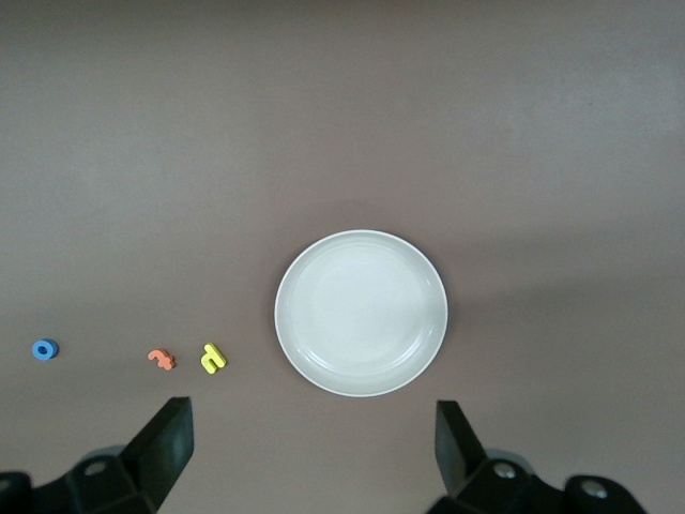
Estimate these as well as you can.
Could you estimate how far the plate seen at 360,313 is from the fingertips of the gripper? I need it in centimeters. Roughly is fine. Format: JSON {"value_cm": 33}
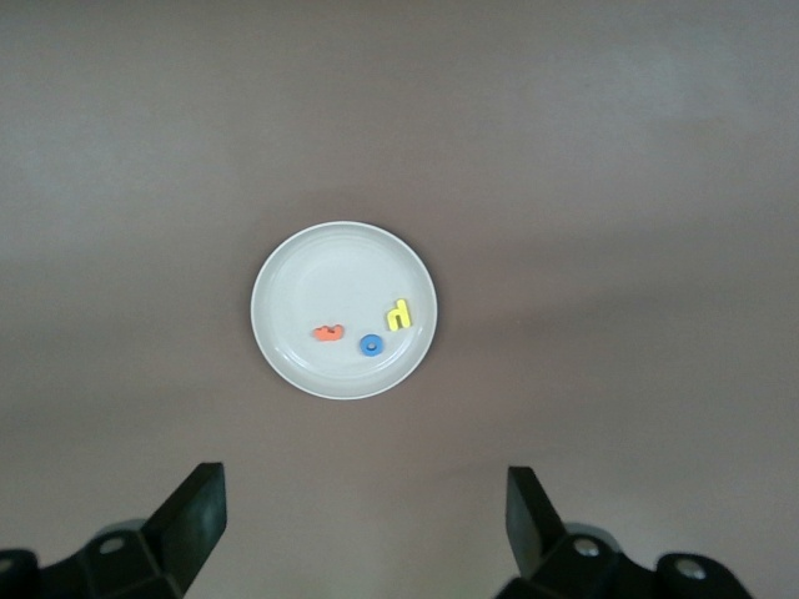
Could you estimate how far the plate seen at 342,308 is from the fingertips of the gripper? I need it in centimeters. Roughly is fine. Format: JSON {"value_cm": 38}
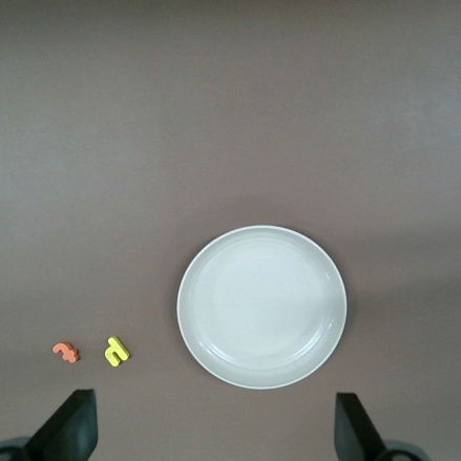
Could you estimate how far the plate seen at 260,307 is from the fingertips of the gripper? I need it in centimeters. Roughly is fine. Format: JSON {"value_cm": 33}
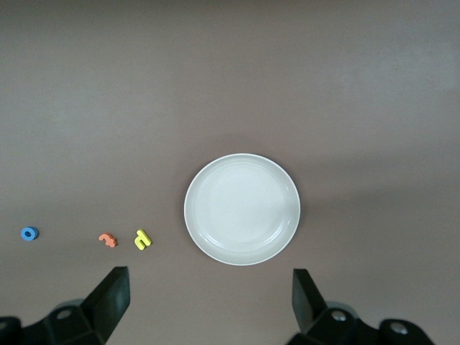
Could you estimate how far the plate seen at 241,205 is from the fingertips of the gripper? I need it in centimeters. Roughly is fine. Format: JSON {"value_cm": 33}
